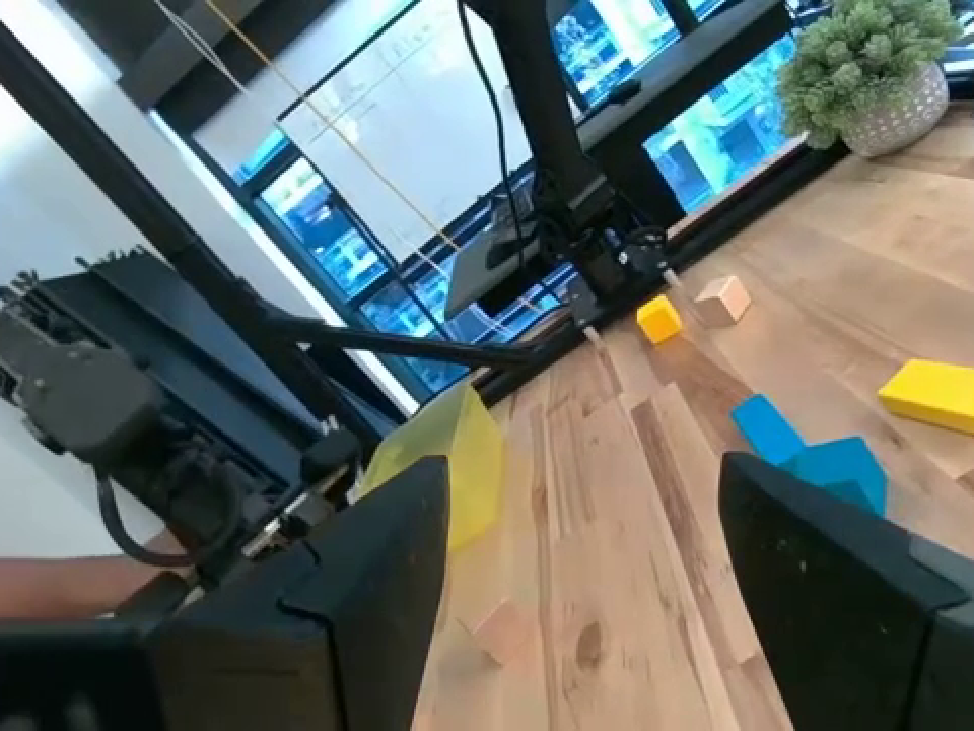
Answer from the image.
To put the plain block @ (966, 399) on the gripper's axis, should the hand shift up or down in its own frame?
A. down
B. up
A
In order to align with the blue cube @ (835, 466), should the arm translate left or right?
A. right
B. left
A
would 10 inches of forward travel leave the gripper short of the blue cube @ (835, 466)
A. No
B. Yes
A
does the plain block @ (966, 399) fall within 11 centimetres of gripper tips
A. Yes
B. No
B
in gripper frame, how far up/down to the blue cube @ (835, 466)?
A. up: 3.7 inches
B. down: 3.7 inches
B
